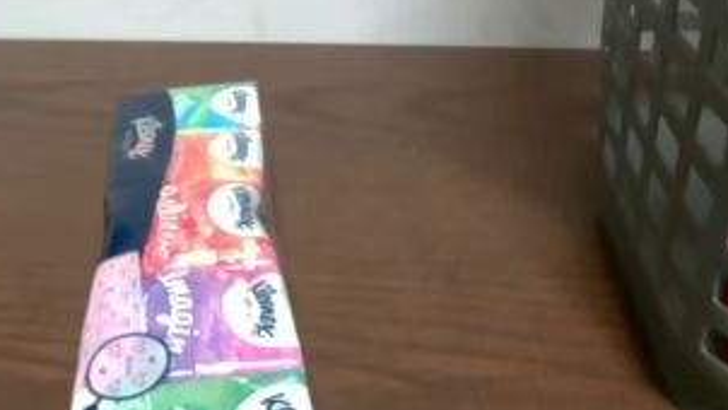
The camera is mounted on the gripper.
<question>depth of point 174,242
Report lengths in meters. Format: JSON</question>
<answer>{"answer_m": 0.290}</answer>
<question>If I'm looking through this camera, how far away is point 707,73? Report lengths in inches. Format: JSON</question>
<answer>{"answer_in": 9.8}</answer>
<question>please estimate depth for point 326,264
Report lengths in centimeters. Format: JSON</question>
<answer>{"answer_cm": 38.0}</answer>
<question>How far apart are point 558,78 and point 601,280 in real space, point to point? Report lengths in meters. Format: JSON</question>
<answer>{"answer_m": 0.228}</answer>
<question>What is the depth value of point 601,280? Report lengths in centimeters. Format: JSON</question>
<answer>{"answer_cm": 37.7}</answer>
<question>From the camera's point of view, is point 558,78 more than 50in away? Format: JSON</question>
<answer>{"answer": false}</answer>
